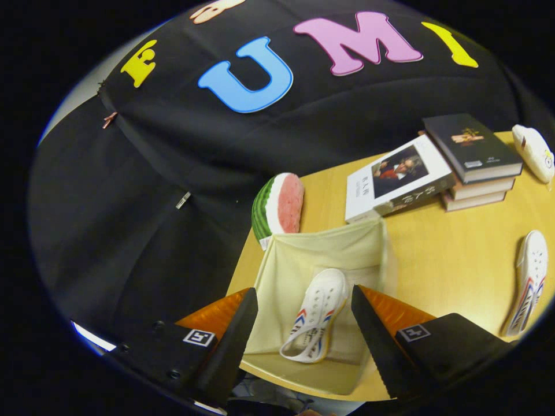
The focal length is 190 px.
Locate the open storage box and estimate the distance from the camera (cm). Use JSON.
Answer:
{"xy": [282, 277], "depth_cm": 31.4}

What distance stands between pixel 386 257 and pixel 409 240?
203 millimetres

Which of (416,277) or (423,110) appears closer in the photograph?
(416,277)

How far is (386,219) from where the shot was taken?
15.23 inches

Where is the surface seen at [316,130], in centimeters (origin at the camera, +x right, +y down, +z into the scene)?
(13.3, -32.6, 63.2)

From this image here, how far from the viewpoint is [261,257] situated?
1.887ft

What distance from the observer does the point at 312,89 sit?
1.676ft

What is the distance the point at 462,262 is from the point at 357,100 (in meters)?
0.614

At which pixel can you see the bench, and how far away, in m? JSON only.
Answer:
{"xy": [450, 254], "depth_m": 0.233}

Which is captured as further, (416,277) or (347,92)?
(347,92)

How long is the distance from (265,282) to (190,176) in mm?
820

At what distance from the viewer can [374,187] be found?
1.300 ft

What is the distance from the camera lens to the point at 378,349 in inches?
2.51

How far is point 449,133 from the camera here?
0.904ft

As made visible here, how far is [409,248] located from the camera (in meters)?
0.306

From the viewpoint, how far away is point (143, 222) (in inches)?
29.74

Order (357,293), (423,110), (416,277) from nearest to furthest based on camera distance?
(357,293), (416,277), (423,110)

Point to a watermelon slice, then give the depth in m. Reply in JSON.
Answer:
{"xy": [280, 205], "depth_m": 0.487}

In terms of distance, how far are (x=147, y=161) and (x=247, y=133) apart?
59.4 centimetres

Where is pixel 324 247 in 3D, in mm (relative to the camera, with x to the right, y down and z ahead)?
(74, 73, 294)
